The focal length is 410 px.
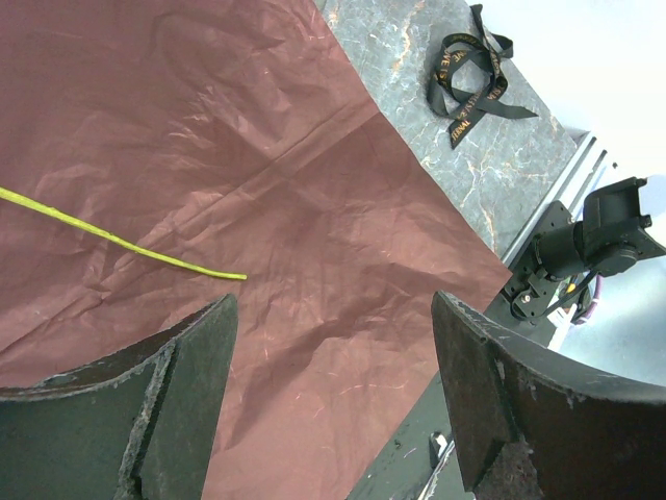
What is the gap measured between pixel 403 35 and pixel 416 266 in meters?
0.337

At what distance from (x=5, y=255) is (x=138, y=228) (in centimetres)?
9.0

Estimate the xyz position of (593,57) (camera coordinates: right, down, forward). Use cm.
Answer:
(39.7, -30.2, 62.7)

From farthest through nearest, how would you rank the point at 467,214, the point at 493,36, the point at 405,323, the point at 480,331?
1. the point at 493,36
2. the point at 467,214
3. the point at 405,323
4. the point at 480,331

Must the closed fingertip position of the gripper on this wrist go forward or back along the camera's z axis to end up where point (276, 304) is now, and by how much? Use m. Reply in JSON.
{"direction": "forward", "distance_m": 0.220}

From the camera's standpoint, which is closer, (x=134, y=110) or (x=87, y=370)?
(x=87, y=370)

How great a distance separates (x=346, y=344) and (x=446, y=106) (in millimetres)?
358

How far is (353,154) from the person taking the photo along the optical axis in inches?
17.22

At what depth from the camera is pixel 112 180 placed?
336 millimetres

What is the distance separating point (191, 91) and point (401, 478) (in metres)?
0.411

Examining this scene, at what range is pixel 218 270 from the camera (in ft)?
1.159

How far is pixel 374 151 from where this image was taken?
0.445m

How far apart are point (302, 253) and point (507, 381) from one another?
31.8 cm

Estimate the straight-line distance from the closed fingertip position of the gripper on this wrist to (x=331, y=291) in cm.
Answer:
24.7

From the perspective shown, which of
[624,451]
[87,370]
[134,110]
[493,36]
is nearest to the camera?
[624,451]

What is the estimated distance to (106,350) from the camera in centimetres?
30.0

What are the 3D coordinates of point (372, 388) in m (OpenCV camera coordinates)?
(0.031, 0.127, 0.379)

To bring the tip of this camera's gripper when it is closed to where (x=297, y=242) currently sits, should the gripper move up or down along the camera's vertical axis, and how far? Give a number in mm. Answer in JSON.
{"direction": "up", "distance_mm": 28}

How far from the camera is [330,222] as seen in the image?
414 millimetres

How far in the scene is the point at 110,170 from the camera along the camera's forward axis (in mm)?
338

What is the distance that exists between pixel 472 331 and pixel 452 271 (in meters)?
0.352

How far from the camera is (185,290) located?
13.23 inches

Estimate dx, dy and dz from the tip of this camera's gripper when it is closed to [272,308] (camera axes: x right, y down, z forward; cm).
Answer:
(-5.8, 3.3, 21.7)

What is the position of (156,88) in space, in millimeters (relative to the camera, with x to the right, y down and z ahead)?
(-168, -150, 371)

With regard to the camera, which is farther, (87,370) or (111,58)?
(111,58)

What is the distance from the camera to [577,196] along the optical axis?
2.077 feet

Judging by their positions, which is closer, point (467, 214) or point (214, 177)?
point (214, 177)
